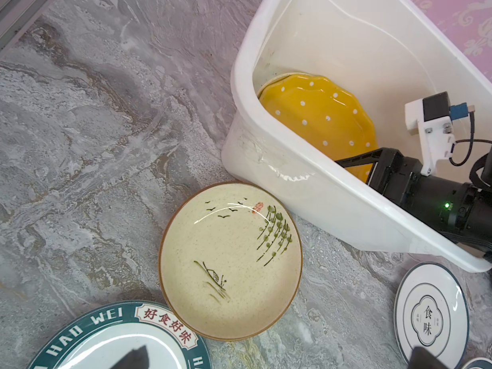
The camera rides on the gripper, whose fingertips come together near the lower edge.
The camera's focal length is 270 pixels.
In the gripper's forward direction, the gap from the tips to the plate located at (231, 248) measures 9.1 inches.
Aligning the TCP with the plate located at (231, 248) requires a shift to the left.
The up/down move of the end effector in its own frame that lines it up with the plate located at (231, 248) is 4.5 inches down.
